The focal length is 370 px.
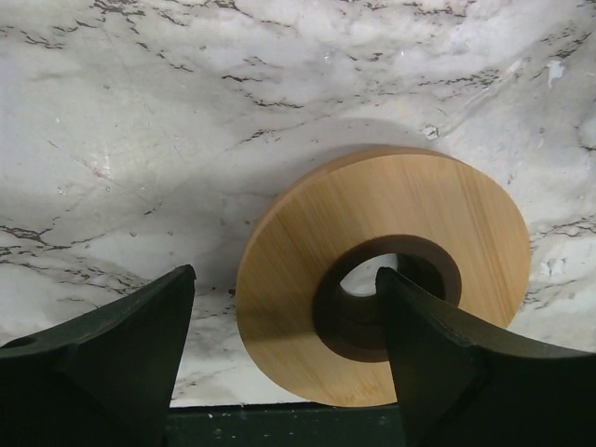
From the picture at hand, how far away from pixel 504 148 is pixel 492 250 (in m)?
0.044

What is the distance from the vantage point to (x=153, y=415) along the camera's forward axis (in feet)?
0.349

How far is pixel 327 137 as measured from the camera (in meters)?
0.140

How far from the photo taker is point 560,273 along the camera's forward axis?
0.603ft

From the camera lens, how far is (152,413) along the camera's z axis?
0.106 m

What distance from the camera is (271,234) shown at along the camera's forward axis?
0.415ft

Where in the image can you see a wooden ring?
(391, 234)

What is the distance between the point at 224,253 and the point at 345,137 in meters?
0.069

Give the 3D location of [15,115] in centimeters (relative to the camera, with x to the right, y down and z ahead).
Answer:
(-9.8, -3.8, 12.4)

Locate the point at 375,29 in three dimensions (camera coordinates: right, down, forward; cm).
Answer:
(2.6, -6.9, 12.6)

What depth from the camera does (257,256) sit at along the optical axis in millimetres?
129

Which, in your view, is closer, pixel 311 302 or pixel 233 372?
pixel 311 302

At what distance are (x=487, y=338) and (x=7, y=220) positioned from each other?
0.166 meters

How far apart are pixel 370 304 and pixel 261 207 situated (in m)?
0.068

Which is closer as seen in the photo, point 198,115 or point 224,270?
point 198,115

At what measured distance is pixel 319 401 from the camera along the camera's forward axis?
0.542 ft

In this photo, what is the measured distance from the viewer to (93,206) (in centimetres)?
14.0

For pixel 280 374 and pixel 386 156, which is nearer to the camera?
pixel 386 156
